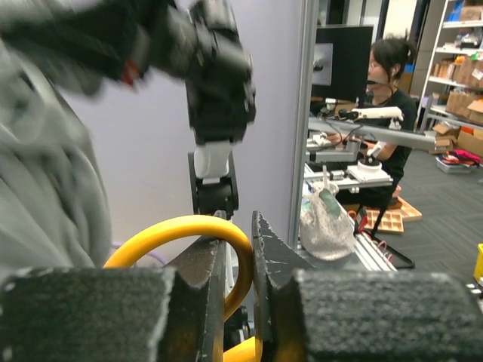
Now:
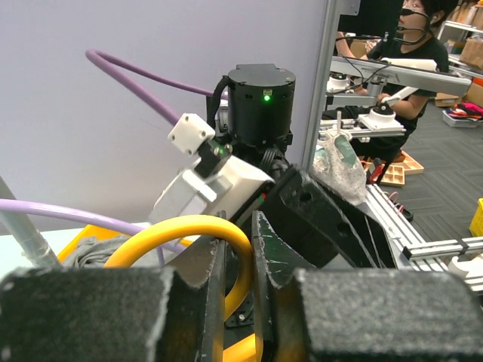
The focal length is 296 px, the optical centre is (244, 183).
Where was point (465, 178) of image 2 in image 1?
[464, 223]
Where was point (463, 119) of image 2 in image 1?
[457, 165]
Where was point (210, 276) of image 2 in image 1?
on the gripper
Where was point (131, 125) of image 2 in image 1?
[129, 185]
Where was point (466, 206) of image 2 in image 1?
[468, 252]
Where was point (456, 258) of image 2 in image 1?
hidden
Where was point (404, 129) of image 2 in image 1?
[391, 179]
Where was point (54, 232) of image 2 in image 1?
hidden
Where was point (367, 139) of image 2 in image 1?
[357, 190]
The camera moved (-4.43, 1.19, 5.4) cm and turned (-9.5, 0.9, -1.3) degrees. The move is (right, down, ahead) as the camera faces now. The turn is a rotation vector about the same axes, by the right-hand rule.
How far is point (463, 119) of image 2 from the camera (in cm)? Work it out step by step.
Same point in image 1: (457, 165)
Lens distortion: small
With the camera's turn undone = (457, 165) rotated by (9.5, -0.9, 1.3) degrees = (456, 120)
Parallax in x = 456 - 463 = -7 px, too small to triangulate
Depth ≈ 311.2 cm
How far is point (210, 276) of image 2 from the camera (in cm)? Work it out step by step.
Same point in image 1: it moves with the camera, so can't triangulate
Depth ≈ 7.3 cm
